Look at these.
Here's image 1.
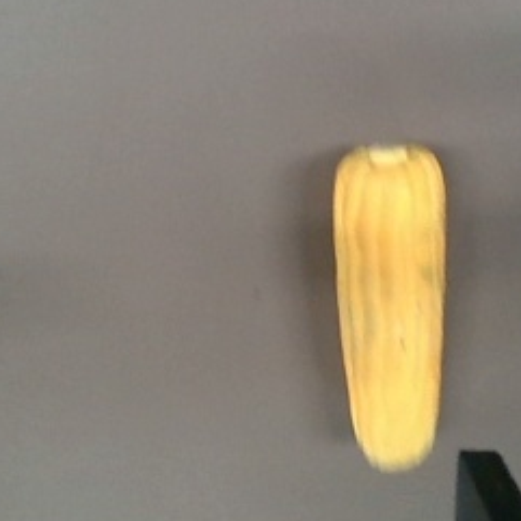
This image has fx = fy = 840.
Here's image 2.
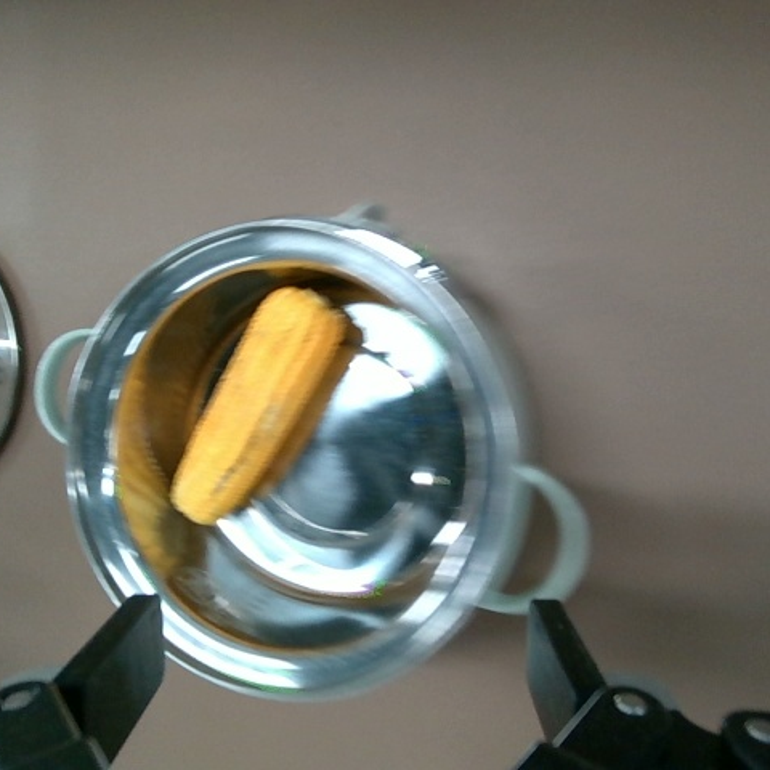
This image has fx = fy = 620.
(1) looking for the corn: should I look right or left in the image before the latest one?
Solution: right
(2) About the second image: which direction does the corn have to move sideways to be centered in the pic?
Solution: right
